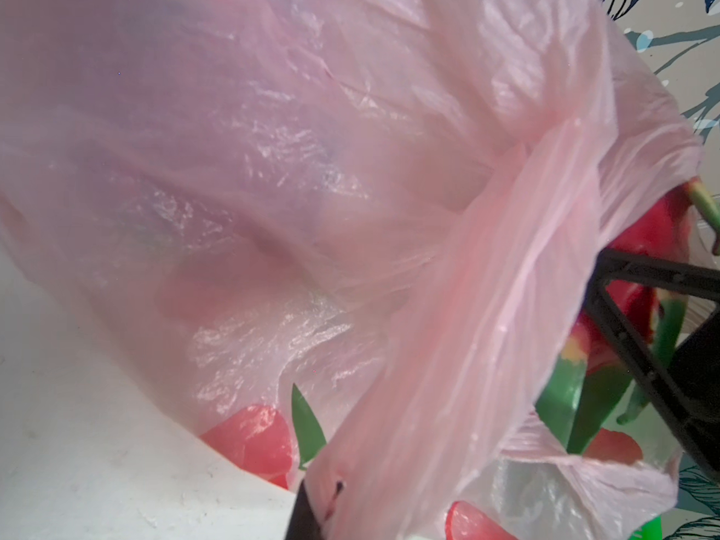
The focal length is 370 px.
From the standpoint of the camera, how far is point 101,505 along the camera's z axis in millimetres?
125

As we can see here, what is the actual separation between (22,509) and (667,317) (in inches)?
10.25

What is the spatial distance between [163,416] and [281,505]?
8.1 cm

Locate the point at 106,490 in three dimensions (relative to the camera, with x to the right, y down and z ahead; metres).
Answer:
(-0.096, 0.078, 0.127)

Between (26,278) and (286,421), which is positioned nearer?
(26,278)

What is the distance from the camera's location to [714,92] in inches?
24.56

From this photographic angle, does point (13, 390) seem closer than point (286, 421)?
Yes

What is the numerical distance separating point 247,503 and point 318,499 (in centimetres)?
11.8

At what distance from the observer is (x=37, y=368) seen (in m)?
0.116

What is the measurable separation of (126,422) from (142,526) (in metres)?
0.039

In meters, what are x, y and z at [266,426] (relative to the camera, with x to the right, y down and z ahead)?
(-0.043, 0.068, 0.164)

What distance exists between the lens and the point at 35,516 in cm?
11.0

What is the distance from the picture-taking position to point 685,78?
0.610m

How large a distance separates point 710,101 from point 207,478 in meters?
0.833

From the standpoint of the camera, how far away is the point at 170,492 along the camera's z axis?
0.144 metres

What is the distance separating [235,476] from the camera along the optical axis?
16.8cm

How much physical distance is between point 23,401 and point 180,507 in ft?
0.242

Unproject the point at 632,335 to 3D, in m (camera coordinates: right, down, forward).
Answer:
(0.111, 0.026, 0.166)

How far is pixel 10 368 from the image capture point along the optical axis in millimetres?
110

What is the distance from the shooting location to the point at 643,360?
6.73 inches
